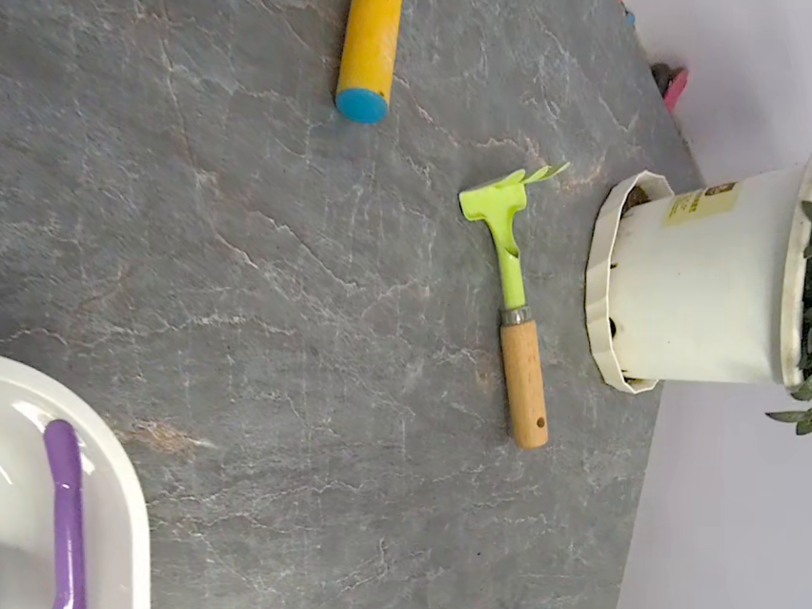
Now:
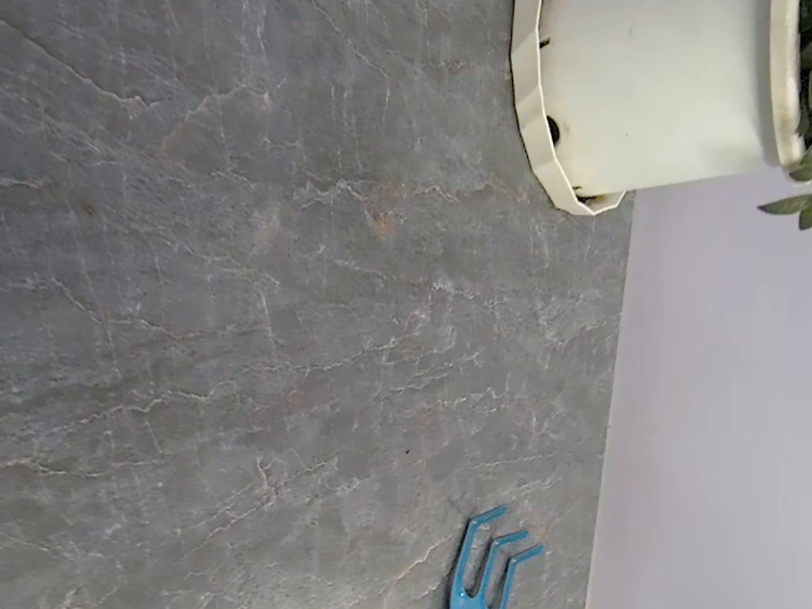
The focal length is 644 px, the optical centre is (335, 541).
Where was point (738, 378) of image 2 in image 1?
[738, 539]
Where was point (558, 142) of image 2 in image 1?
[614, 337]
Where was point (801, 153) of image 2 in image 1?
[800, 381]
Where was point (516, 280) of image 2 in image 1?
[570, 434]
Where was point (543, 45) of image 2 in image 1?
[612, 267]
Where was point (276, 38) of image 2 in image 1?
[439, 251]
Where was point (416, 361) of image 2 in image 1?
[494, 485]
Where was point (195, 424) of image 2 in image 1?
[347, 507]
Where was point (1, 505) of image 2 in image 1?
[227, 542]
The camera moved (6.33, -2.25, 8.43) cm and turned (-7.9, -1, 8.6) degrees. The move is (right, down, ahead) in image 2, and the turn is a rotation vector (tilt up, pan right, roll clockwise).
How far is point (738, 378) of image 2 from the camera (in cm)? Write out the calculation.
Same point in image 1: (738, 539)
Lens distortion: small, but non-square pixels can throw off triangulation
Depth by eye ~ 52.4 cm
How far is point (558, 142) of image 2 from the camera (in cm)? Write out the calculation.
Same point in image 1: (614, 337)
Lens distortion: small, but non-square pixels can throw off triangulation
Depth by eye ~ 40.6 cm
